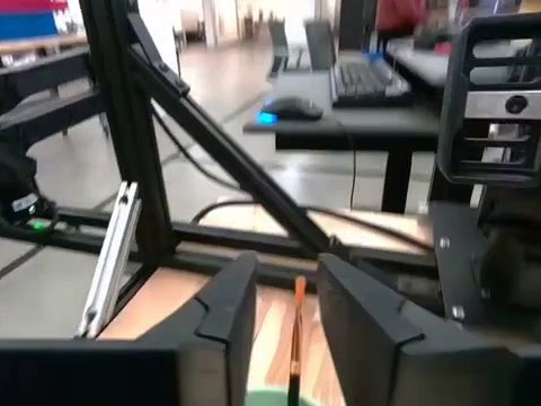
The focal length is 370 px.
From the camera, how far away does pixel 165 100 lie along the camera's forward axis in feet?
1.08

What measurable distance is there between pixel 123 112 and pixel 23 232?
0.28m

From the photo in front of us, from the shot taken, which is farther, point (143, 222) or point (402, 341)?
point (143, 222)

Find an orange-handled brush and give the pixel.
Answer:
[295,334]

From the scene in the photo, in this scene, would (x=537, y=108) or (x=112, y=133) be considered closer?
(x=537, y=108)

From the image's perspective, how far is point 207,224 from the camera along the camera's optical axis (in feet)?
1.60

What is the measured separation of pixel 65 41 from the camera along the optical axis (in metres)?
2.83

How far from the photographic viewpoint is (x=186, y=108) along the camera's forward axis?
1.081 ft

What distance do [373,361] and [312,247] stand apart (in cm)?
28.8

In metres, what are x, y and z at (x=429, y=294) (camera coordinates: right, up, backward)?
(0.144, -0.083, -0.337)

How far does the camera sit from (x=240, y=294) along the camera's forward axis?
0.08m

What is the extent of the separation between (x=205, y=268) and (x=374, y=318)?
0.36 m

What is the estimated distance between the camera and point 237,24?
4.69 m

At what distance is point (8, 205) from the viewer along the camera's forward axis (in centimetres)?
47.7

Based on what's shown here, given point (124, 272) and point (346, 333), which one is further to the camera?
point (124, 272)

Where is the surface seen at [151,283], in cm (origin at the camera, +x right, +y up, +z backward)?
(-13.4, -9.1, -40.4)

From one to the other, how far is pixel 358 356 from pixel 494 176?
7.49 inches

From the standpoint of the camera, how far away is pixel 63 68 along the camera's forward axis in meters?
0.50
